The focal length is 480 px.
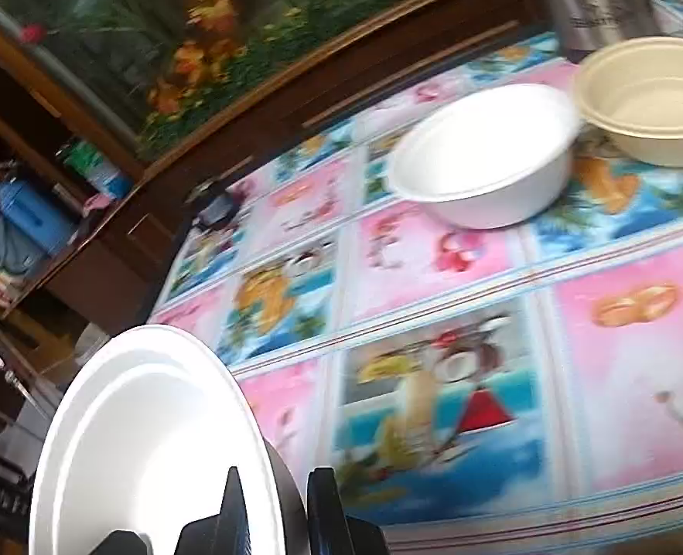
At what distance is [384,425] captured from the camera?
0.253 metres

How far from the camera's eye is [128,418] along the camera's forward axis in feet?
0.462

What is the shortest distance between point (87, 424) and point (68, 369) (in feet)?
7.267

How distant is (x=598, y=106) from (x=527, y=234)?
126 millimetres

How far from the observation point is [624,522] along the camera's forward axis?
0.490ft

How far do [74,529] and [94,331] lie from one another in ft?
6.450

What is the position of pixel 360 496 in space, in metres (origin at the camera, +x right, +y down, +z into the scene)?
(0.012, 0.112, 0.228)

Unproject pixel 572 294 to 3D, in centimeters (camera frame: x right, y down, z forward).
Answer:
(12.8, 0.4, 24.2)

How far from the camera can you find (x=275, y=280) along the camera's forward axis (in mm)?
429

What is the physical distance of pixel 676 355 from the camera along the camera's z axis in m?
0.184

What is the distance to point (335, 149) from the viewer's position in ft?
1.832

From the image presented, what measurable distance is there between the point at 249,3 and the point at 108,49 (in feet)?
1.460

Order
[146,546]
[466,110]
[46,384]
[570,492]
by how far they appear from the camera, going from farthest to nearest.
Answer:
[46,384]
[466,110]
[570,492]
[146,546]

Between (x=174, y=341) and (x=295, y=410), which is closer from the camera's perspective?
(x=174, y=341)

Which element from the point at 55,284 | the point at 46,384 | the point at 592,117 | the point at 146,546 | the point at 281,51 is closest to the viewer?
the point at 146,546

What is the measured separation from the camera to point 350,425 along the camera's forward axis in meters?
0.266

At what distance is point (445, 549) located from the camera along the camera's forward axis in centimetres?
18.4

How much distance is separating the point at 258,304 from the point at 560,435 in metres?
0.287

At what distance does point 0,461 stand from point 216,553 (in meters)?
1.257

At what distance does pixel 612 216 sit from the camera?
0.860 feet

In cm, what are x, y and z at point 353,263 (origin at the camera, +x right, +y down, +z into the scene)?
(0.9, -1.1, 37.8)

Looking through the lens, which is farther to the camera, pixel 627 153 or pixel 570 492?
pixel 627 153

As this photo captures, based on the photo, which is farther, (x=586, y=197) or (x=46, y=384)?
(x=46, y=384)
